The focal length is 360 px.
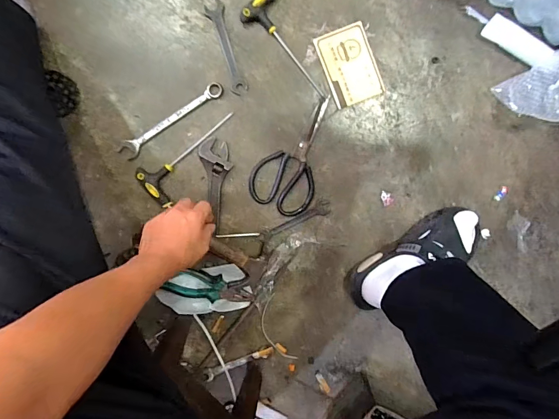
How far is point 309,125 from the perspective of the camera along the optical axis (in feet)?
2.16

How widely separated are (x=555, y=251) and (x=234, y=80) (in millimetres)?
705

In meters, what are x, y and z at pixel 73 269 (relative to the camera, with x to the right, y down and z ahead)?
(-0.259, 0.076, 0.485)

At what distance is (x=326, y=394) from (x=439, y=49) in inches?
27.76

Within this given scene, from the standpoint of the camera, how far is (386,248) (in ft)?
2.29

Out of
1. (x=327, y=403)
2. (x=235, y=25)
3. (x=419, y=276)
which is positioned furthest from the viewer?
(x=327, y=403)

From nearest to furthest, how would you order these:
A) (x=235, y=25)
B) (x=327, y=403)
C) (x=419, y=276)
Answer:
(x=419, y=276) < (x=235, y=25) < (x=327, y=403)

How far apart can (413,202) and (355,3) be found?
375 mm

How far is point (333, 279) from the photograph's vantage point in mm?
707

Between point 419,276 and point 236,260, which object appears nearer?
point 419,276

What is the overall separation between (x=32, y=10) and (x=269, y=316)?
67.8 cm

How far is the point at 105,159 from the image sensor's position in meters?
0.67

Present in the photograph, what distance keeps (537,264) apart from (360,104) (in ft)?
1.58

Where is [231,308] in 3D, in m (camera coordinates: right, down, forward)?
(-0.089, 0.191, 0.712)

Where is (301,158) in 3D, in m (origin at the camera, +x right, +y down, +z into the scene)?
(0.043, -0.094, 0.669)

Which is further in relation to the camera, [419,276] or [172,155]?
[172,155]

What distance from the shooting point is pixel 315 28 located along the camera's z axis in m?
0.64

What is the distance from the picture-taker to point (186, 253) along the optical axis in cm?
51.2

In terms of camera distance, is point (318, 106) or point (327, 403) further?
point (327, 403)

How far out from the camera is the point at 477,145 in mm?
666

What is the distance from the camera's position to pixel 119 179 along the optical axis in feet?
2.21

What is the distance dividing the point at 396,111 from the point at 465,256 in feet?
0.98

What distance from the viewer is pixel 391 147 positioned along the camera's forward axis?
0.67m
